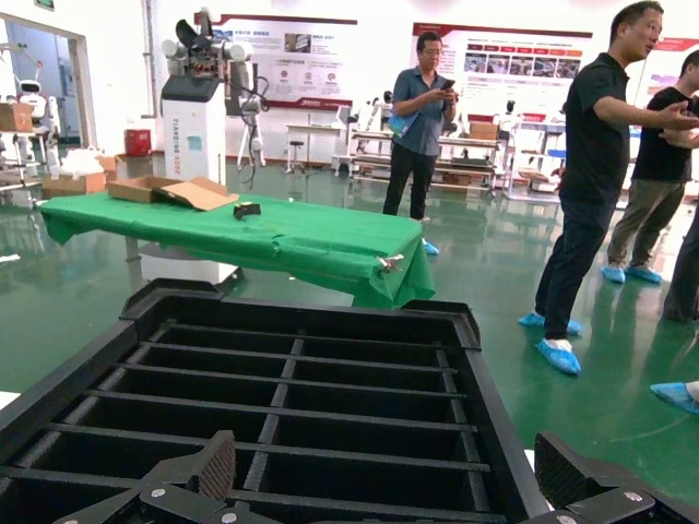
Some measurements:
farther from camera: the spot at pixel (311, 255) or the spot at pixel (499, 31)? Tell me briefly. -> It's the spot at pixel (499, 31).
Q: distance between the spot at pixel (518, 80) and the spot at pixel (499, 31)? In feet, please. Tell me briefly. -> 2.3ft or so.
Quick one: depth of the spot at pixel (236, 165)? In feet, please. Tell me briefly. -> Roughly 20.4ft from the viewpoint.
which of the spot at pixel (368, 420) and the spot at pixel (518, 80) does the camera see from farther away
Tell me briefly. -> Probably the spot at pixel (518, 80).
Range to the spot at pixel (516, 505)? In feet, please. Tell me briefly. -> 0.8ft, roughly.
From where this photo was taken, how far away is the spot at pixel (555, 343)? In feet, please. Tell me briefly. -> It's roughly 6.9ft from the lens.
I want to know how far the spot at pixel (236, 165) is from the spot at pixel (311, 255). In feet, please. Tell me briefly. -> About 18.1ft, straight-line.
